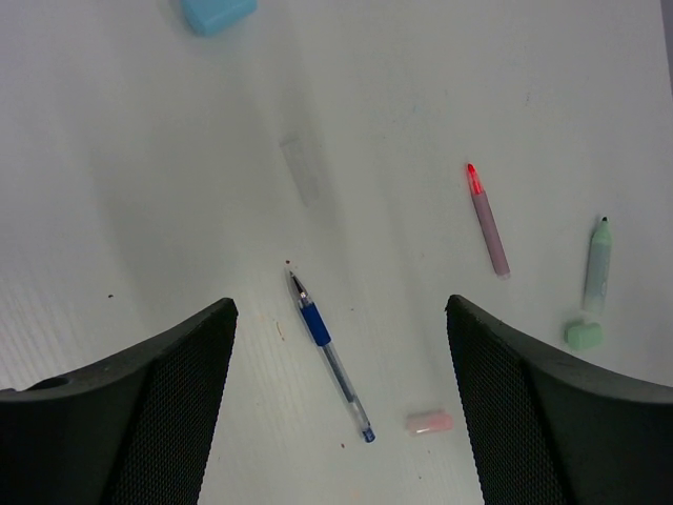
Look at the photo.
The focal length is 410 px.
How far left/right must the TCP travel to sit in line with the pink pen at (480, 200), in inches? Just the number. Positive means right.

+5

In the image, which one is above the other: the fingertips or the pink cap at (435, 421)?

the fingertips

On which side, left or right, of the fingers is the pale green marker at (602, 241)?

right

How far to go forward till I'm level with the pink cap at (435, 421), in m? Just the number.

0.03

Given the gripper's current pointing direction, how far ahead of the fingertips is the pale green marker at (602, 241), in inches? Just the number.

8

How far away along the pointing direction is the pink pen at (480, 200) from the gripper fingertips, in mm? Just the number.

174

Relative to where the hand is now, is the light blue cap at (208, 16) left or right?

left

